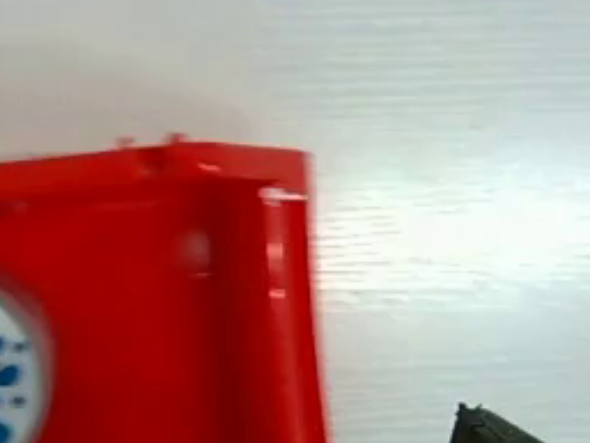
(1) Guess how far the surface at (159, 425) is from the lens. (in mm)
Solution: 321 mm
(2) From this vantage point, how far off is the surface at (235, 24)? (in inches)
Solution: 13.1 in
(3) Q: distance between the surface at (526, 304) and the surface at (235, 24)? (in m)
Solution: 0.155 m
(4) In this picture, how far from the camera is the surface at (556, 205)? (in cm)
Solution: 36.1 cm
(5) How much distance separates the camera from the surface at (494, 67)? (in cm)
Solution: 35.5 cm
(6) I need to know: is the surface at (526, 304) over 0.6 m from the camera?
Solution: no
